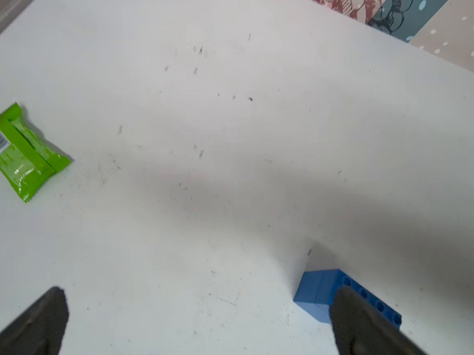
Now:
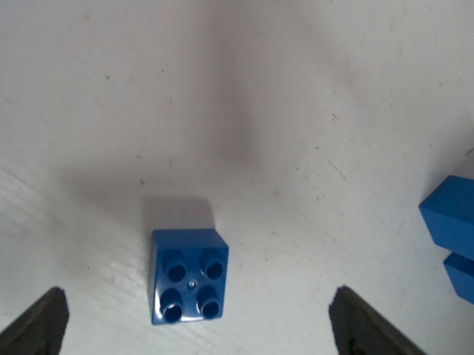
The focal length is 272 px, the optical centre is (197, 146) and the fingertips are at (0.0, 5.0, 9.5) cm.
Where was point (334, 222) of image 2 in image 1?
[240, 336]
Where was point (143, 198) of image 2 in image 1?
out of view
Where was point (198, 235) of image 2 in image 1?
out of view
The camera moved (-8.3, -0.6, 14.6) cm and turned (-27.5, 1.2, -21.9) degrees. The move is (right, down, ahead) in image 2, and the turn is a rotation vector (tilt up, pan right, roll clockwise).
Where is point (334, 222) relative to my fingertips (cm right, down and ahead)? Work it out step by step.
In image 1: (240, 336)
Lens distortion: small
Corrected for the turn = (240, 336) rotated by (27.5, -1.2, 21.9) degrees = (189, 185)
Disparity in x = 189 - 334 = -145 px
Pixels from centre = 189 - 197 = -8 px
Depth = (focal length * move right - pixels from centre * move ahead) / disparity = (272 * (-8.3) - (-8) * 14.6) / (-145) = (-2257.6 - (-116.8)) / (-145) = -2140.8 / (-145) = 14.8 cm
Right of the camera ≈ 7.5 cm
Down from the camera ≈ 3.9 cm
Offset = (right, down, depth) - fingertips = (7.5, 3.9, 14.8) - (0.0, 5.0, 9.5) = (7.5, -1.1, 5.3) cm
Would closing now pinch that exact spot? no
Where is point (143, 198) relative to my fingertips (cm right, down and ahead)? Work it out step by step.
In image 1: out of view, so can't triangulate
Depth ≈ 12.4 cm
Right of the camera = (x - centre x) * depth / focal length = (143 - 197) * 12.4 / 272 = -2.5 cm
Down from the camera = (y - centre y) * depth / focal length = (198 - 146) * 12.4 / 272 = 2.4 cm
Offset = (right, down, depth) - fingertips = (-2.5, 2.4, 12.4) - (0.0, 5.0, 9.5) = (-2.5, -2.6, 2.9) cm
Would closing now pinch that exact spot? no
